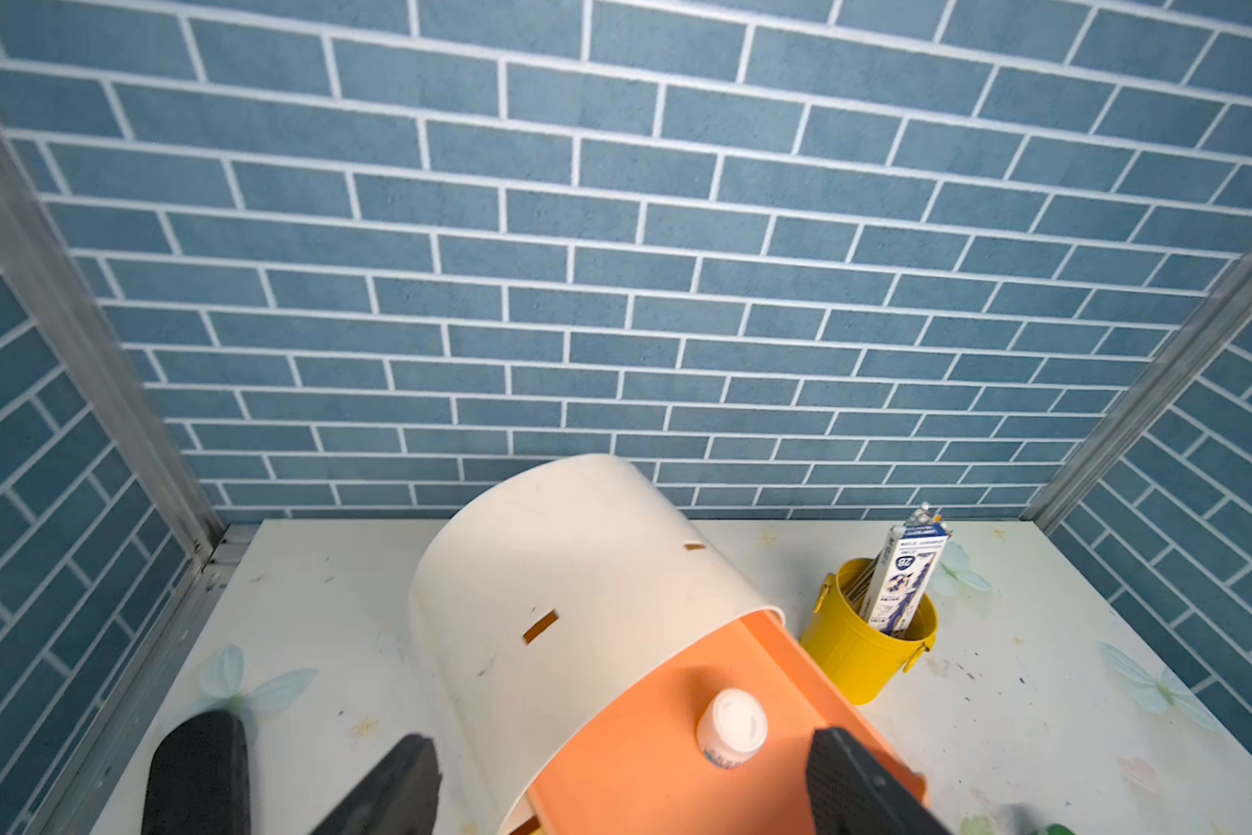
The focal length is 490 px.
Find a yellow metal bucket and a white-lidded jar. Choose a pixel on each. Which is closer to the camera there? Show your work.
Yellow metal bucket: pixel (861, 657), depth ≈ 47.9 cm
White-lidded jar: pixel (735, 718), depth ≈ 28.3 cm
Comparison: 28.3 < 47.9
Closer: white-lidded jar
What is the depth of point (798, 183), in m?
0.459
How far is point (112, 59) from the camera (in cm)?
35.4
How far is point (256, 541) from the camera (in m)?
0.592
